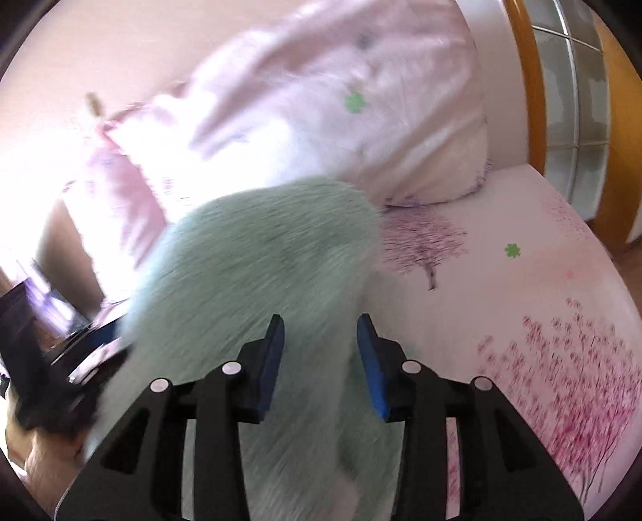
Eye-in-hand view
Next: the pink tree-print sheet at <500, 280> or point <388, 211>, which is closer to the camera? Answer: Looks like the pink tree-print sheet at <500, 280>.
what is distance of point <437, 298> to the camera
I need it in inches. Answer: It's 9.3 inches away.
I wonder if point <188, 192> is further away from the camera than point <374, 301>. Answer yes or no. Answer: Yes
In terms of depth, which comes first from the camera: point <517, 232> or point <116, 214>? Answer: Point <517, 232> is nearer the lens.
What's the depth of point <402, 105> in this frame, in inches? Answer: The depth is 9.4 inches.
